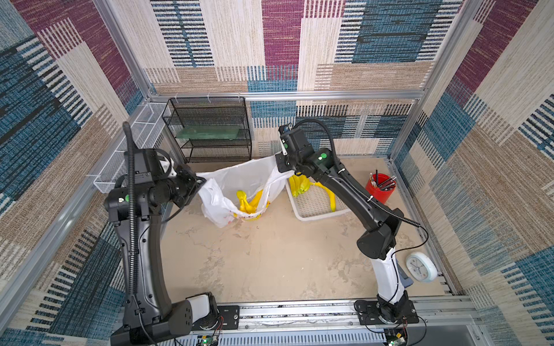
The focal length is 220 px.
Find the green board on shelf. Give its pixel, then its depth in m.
(187, 132), 1.005 m
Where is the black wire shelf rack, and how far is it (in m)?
(219, 126), 1.101 m
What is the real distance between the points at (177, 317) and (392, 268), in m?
0.533
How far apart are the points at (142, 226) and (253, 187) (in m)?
0.653
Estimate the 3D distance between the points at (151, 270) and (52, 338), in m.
0.444
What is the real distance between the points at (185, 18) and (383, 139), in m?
1.044
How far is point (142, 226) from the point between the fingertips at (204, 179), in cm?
28.4
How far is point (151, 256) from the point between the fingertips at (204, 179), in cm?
30.0
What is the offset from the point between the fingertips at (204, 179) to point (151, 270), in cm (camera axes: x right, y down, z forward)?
0.1, 15.8, -27.5
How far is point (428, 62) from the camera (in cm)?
87.7
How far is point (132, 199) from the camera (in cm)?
39.0
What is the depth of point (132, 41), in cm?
79.6
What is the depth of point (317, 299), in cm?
79.3
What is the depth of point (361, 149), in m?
1.245
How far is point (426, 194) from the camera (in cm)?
100.1
